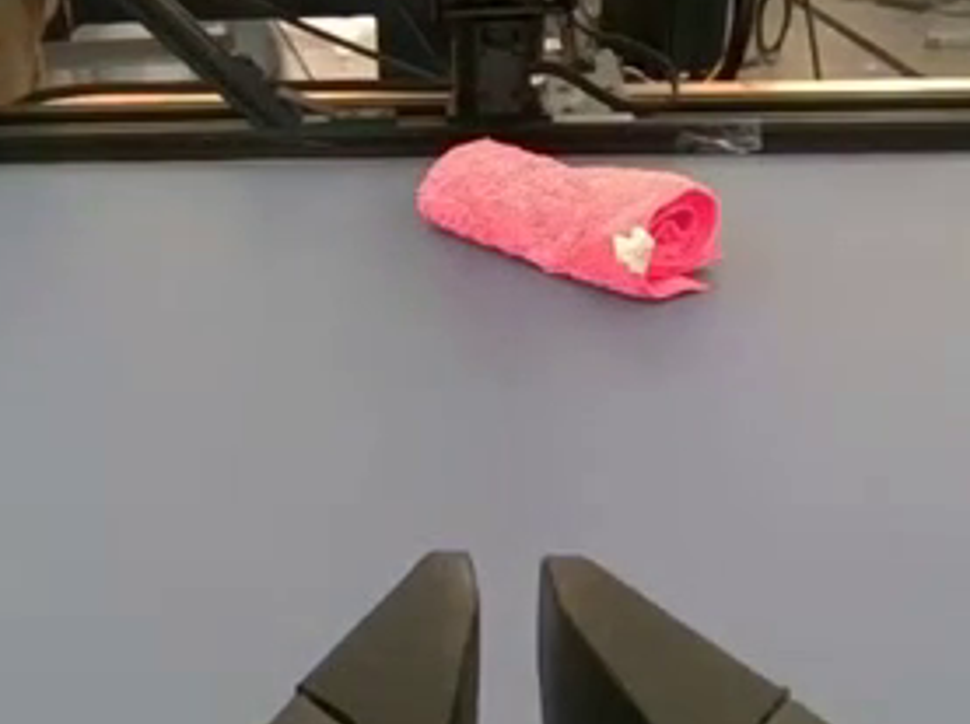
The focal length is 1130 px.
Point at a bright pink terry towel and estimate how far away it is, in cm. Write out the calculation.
Pixel: (614, 229)
Edges: (559, 272), (577, 169)
Apparent size = √((577 − 559)² + (272 − 169)²) = 105 px
Real size ≈ 5.4 cm
Depth = focal length × real size ÷ apparent size = 1130 × 5.4 ÷ 105 = 58.1 cm
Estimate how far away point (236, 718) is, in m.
0.31
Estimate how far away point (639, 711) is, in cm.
7.3
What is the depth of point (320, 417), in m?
0.46
